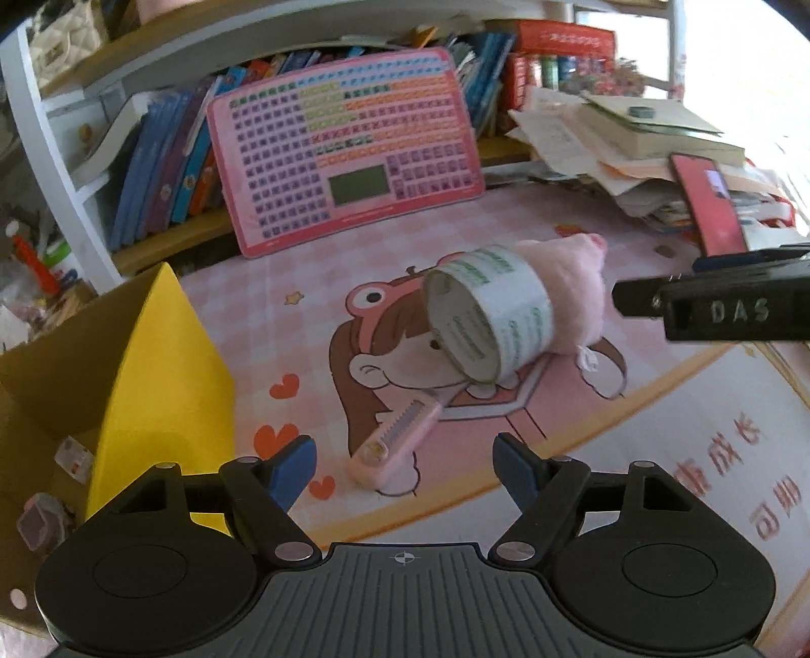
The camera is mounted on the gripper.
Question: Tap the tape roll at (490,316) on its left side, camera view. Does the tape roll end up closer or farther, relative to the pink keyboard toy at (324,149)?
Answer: Farther.

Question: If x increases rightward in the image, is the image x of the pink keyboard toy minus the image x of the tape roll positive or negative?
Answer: Negative.

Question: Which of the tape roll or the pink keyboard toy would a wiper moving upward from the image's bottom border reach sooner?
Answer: The tape roll.

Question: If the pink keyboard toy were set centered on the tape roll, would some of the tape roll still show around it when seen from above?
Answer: No.

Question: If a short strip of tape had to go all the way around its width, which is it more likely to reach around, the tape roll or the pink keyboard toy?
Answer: The tape roll.

